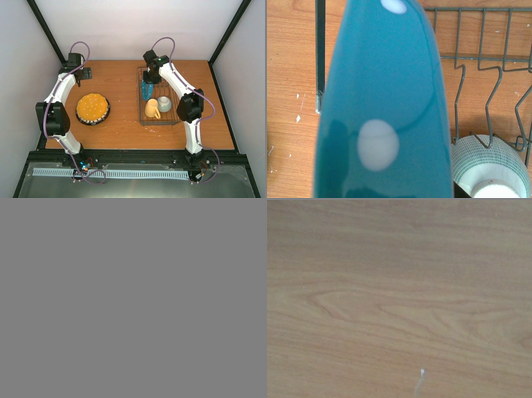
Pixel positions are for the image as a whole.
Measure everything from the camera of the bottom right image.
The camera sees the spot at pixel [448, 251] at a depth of 32 centimeters.
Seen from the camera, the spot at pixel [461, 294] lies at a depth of 30 centimeters.
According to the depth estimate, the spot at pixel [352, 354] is 28 centimeters from the camera.
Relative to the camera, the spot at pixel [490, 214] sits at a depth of 33 centimeters.
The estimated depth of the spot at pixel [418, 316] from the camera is 29 centimeters.
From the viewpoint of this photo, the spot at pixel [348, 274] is 31 centimeters away.
